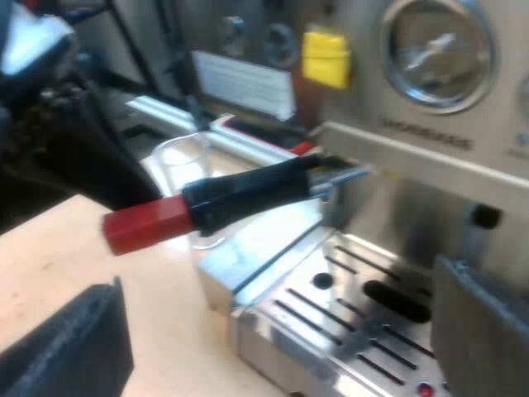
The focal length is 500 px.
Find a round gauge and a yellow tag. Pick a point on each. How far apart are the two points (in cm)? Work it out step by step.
Round gauge: at (436, 41), depth ≈ 17.7 cm
Yellow tag: at (326, 50), depth ≈ 20.6 cm
Offset in the image plane ≈ 3.6 cm
Depth offset = 20.6 - 17.7 = 2.9 cm
Total distance = sqrt(offset in the image plane^2 + depth offset^2) = sqrt(3.6^2 + 2.9^2) = 4.6 cm
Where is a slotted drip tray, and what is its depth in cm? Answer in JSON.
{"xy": [353, 305], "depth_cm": 38.5}
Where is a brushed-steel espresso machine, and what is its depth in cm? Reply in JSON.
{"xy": [393, 283], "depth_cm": 39.9}
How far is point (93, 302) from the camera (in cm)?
9.1
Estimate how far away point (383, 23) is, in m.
0.19
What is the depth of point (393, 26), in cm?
18.6
